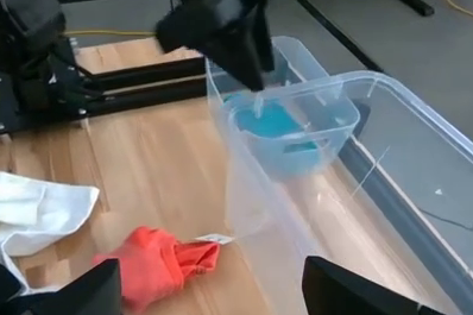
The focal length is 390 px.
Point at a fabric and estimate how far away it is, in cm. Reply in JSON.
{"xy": [159, 260], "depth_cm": 36.8}
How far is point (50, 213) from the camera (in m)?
0.433
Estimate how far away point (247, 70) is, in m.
0.313
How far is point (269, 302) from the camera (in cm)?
38.4
